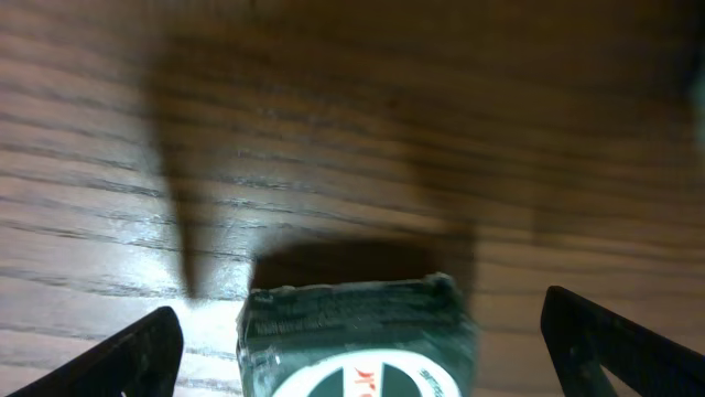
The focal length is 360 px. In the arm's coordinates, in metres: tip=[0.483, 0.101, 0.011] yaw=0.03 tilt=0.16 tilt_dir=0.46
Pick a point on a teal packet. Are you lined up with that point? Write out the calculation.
Teal packet: pixel (356, 340)
Spot straight below the gripper: (348, 328)
Error right in the image ≈ 0.001 m
Error up in the image ≈ 0.003 m
Image right, in the arm's axes = (cos(yaw), sin(yaw)) = (cos(0.03), sin(0.03)) = (1.000, 0.030)
Image up, in the arm's axes = (-sin(yaw), cos(yaw)) = (-0.030, 1.000)
Move = error right × image right + error up × image up = 0.001 × (1.000, 0.030) + 0.003 × (-0.030, 1.000) = (0.001, 0.003) m
Target = tip + move = (0.483, 0.101) + (0.001, 0.003) = (0.484, 0.104) m
Distance to move = √(0.001² + 0.003²) = 0.003 m
Lined up (within 0.02 m)? 0.003 < 0.02, so yes
